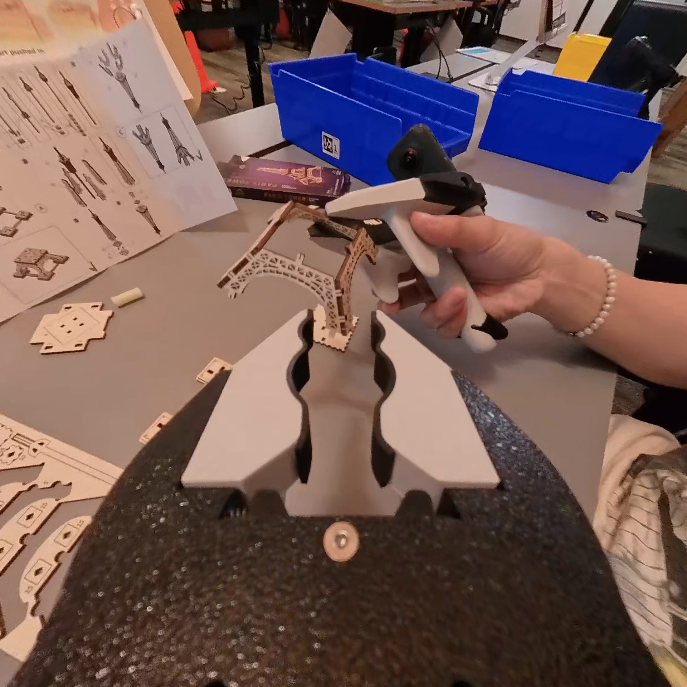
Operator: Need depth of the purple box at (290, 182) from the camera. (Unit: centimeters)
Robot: 42.1 centimeters
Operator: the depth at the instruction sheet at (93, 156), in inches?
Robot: 11.4 inches
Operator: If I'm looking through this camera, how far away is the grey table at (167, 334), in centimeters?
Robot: 27.3 centimeters
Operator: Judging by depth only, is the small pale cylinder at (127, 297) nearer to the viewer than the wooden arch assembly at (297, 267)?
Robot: No
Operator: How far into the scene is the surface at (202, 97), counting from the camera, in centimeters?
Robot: 258.9 centimeters
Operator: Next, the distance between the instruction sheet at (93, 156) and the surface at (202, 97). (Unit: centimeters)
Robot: 322.3 centimeters
